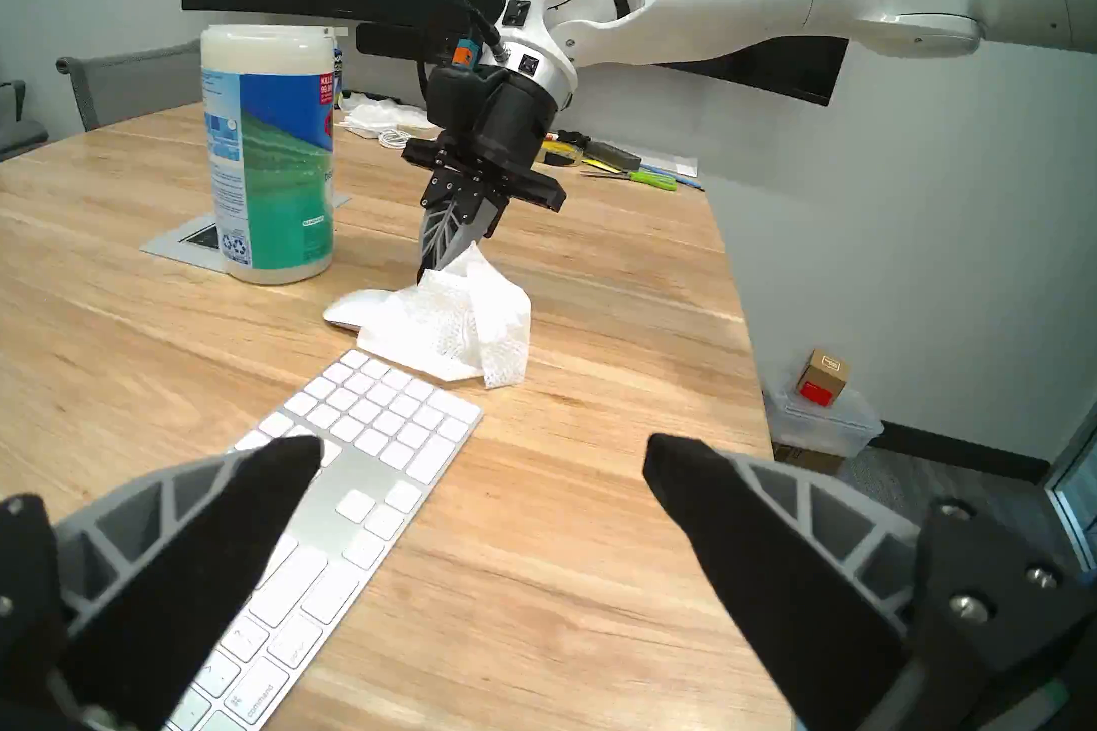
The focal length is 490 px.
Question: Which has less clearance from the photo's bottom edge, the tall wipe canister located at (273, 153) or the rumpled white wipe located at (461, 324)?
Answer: the rumpled white wipe

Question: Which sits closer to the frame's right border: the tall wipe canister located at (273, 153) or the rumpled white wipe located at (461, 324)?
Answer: the rumpled white wipe

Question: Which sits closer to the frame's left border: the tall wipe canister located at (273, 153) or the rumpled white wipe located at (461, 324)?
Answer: the tall wipe canister

